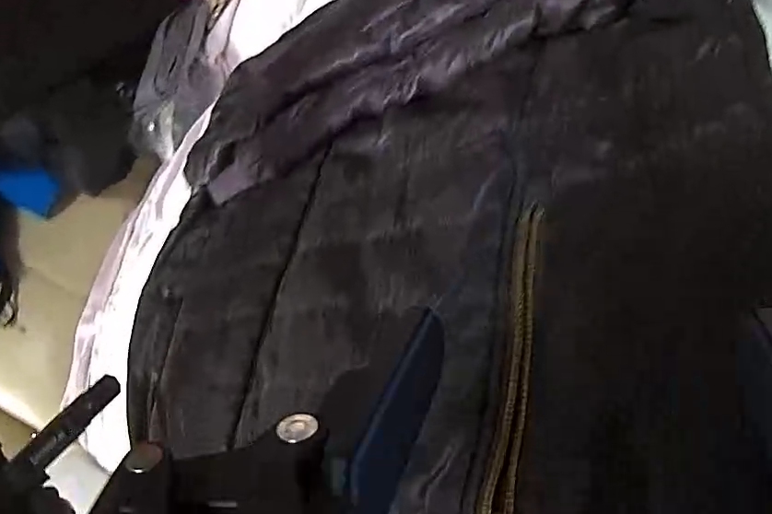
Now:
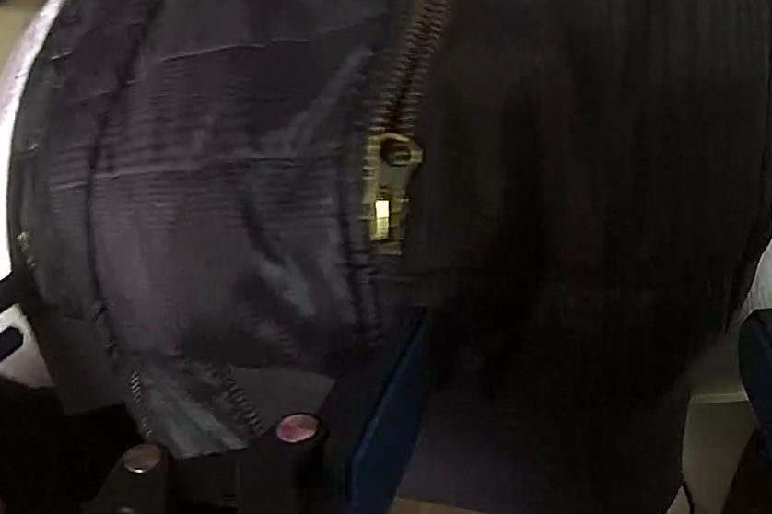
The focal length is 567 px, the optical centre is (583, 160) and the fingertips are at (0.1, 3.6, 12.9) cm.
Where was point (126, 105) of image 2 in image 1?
[257, 408]
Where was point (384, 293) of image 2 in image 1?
out of view
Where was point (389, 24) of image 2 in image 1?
[484, 418]
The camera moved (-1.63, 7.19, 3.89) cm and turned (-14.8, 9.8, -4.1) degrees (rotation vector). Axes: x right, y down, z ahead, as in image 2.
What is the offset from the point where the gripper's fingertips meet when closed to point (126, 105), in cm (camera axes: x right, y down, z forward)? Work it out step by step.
Match in image 1: (257, 408)
Lens distortion: too large to triangulate
Estimated depth ≈ 17.2 cm
Right of the camera ≈ -18.4 cm
Down from the camera ≈ -2.2 cm
From the fingertips = (right, down, depth) - fingertips = (-18.4, -2.2, 17.2) - (0.1, 3.6, 12.9) = (-18.5, -5.8, 4.3) cm
Between the fingers? no
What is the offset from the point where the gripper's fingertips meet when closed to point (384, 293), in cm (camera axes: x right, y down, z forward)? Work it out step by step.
Match in image 1: out of view, so can't triangulate
Estimated depth ≈ 12.7 cm
Right of the camera ≈ -4.8 cm
Down from the camera ≈ 3.2 cm
From the fingertips = (right, down, depth) - fingertips = (-4.8, 3.2, 12.7) - (0.1, 3.6, 12.9) = (-4.9, -0.4, -0.2) cm
Between the fingers? maybe
